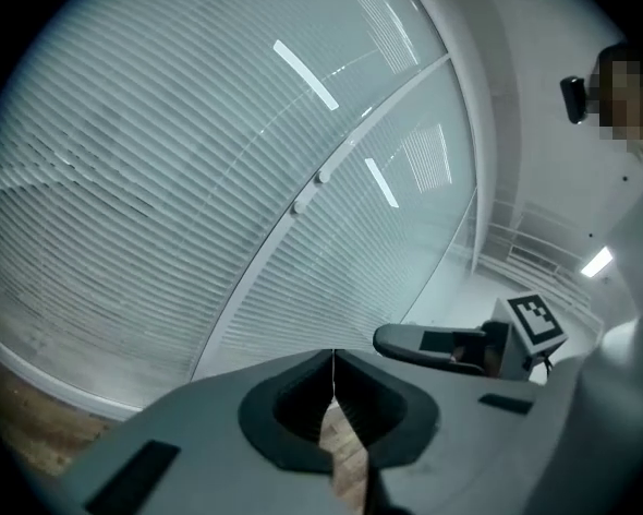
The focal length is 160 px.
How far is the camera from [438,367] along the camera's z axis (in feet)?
0.327

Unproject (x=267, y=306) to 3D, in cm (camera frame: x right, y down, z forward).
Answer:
(-18.0, 16.0, 52.1)

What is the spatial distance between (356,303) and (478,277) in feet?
11.643

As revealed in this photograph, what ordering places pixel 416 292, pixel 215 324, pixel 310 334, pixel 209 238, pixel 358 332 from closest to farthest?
pixel 209 238 → pixel 215 324 → pixel 310 334 → pixel 358 332 → pixel 416 292

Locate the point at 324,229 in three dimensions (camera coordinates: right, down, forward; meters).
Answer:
(0.009, -0.091, 0.532)

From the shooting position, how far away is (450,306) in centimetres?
234.3

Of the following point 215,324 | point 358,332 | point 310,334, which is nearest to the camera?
point 215,324

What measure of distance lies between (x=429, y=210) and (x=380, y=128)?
1.923 feet

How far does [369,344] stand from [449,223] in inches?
44.08

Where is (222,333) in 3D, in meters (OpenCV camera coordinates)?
(-0.324, 0.243, 0.463)

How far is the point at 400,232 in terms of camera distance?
0.760 metres

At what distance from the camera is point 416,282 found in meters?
1.091

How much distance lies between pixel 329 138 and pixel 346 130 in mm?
67

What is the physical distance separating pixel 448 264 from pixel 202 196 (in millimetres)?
1899

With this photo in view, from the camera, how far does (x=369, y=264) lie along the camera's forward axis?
720 millimetres

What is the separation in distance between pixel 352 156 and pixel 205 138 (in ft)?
1.353

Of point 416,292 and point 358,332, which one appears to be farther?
point 416,292

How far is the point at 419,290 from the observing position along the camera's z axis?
1.182 meters

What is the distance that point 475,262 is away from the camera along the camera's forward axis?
244.1 cm

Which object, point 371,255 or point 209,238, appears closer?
point 209,238

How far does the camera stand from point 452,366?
9.2 centimetres

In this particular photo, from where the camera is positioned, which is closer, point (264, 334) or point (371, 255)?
point (264, 334)

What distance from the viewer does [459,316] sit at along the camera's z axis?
2.456m
